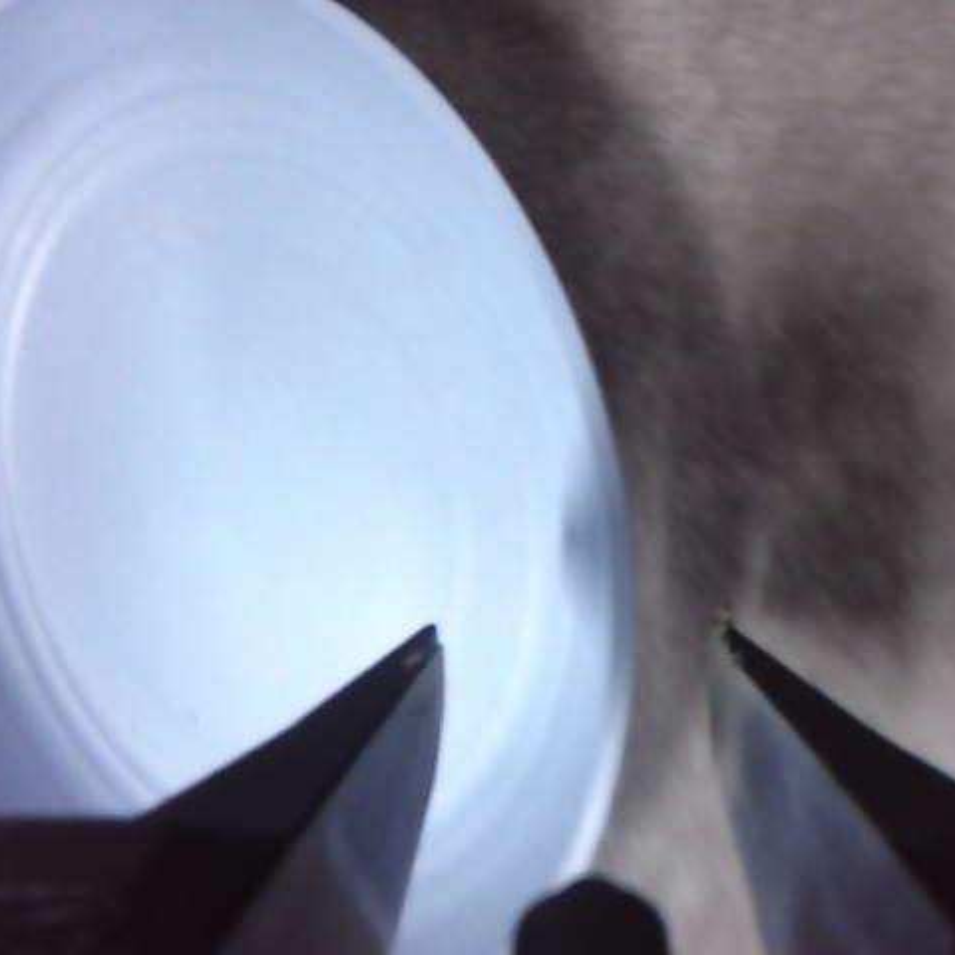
Q1. What left-right shift would put the TCP in line with the plate @ 267,416 in cm? Count left as positive.
A1. 6.0

Q2. How far does the arm still need to advance before the fingertips are even with the plate @ 267,416 in cm?
A2. 6.1

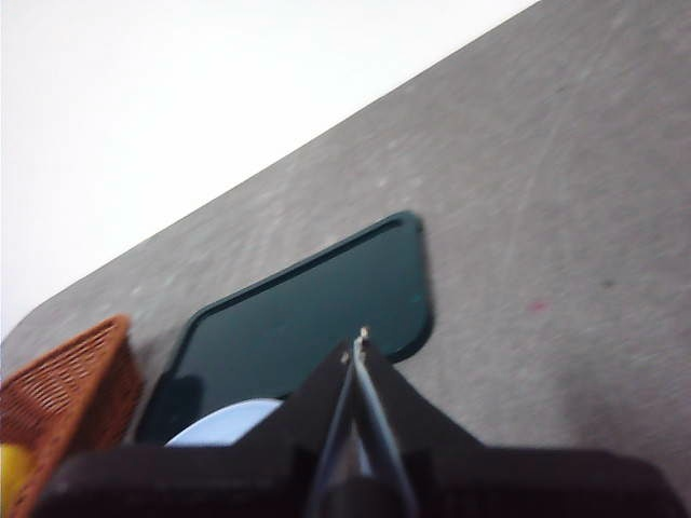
Q3. What left-right shift would put the TCP in line with the yellow lemon @ 15,458 in cm? Count left as positive.
A3. 27.6

Q4. How far does the arm still need to advance before the fingertips are even with the yellow lemon @ 15,458 in cm?
A4. 20.5

